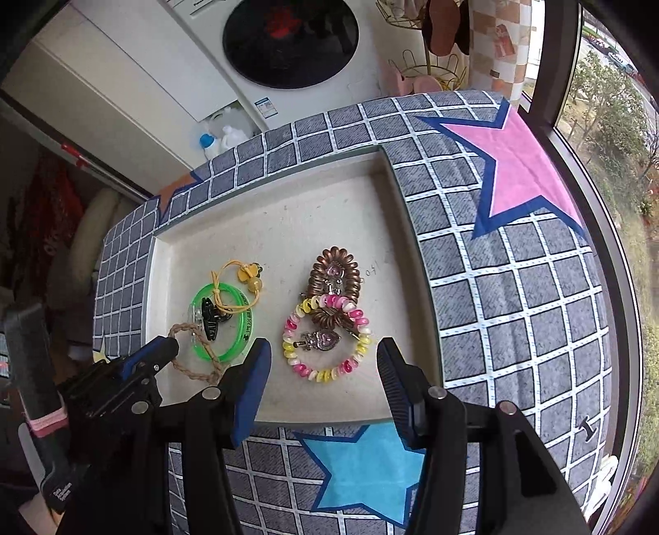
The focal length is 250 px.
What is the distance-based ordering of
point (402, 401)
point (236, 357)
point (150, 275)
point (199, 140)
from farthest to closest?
1. point (199, 140)
2. point (150, 275)
3. point (236, 357)
4. point (402, 401)

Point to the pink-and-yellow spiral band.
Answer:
(330,342)

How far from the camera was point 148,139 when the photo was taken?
649 millimetres

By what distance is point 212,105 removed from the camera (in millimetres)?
871

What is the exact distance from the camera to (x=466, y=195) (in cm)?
19.3

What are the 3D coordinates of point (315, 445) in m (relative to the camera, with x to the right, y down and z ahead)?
(-0.006, 0.138, 0.181)

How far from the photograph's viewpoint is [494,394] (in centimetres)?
14.5

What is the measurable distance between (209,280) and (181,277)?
5.4cm

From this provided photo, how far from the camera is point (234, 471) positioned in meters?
0.194

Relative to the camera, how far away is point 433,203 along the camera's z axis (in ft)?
0.660

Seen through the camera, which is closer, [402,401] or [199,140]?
[402,401]

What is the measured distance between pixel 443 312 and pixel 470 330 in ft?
0.084

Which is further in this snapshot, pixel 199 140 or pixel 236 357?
pixel 199 140

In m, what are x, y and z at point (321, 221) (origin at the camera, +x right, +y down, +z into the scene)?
(-0.001, -0.055, 0.231)

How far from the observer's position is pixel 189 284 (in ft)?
0.887

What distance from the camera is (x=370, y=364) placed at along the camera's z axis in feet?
0.602

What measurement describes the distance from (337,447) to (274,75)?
3.732 ft

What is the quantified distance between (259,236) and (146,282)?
161 mm
